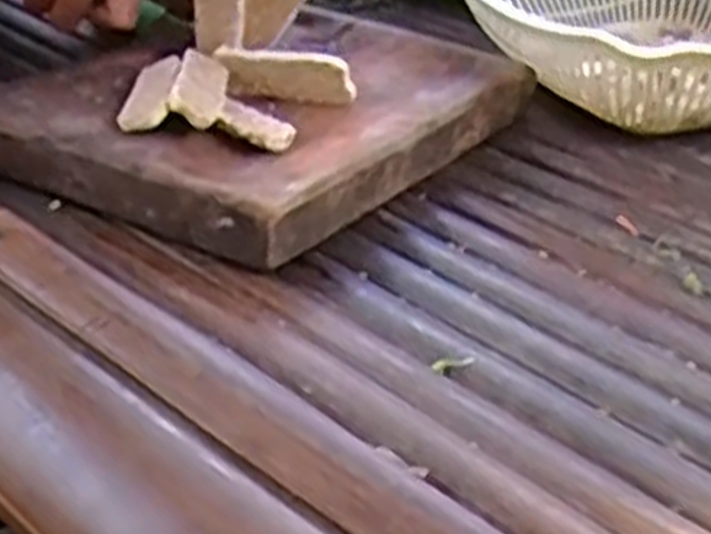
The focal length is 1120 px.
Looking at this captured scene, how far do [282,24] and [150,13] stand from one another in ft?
0.33

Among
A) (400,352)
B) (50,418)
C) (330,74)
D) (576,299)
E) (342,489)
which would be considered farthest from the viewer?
(330,74)

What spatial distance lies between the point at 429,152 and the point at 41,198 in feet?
0.71

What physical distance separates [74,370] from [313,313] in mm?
112

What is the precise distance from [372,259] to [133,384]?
15.6cm

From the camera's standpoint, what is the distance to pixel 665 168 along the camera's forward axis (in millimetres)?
693

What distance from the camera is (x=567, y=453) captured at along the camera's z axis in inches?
17.58

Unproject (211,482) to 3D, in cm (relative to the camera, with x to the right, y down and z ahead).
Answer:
(-5.3, 7.9, 41.8)

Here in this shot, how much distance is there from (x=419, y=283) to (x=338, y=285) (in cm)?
4.1

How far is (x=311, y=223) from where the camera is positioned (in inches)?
22.14

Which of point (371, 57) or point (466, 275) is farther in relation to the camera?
point (371, 57)

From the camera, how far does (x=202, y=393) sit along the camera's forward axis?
0.45m

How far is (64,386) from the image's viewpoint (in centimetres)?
46.7

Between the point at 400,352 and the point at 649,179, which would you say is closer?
the point at 400,352

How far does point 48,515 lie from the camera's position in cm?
44.0

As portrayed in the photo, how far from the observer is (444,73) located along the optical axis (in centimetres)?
72.7

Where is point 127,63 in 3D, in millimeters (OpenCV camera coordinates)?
(-142, -127, 704)

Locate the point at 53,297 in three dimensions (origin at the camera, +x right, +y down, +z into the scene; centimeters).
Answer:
(-13.6, 1.4, 51.3)

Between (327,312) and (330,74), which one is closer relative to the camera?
(327,312)

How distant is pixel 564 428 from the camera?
0.46 m

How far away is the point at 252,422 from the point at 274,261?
4.90 inches

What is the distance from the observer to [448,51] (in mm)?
754

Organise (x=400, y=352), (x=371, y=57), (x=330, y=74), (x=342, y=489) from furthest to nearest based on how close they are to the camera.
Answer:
(x=371, y=57) > (x=330, y=74) > (x=400, y=352) > (x=342, y=489)
